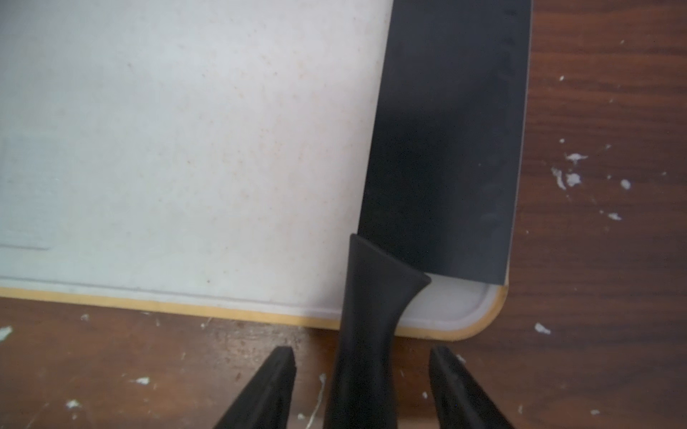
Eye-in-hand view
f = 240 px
Q1. What's the spacing between the jaw tips and the cutting board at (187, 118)? I need it in meters. No need to be exact. Number only.
A1. 0.13

